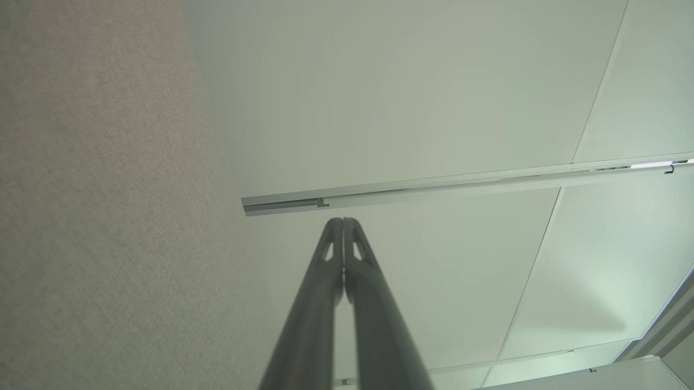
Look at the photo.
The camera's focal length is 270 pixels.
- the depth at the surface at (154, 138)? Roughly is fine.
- 22 cm.
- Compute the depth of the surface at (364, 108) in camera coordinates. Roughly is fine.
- 49 cm.
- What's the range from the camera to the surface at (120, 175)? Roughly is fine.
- 18 cm.
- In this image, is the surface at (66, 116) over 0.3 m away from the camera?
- No.
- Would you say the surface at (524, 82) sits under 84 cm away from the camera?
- Yes.
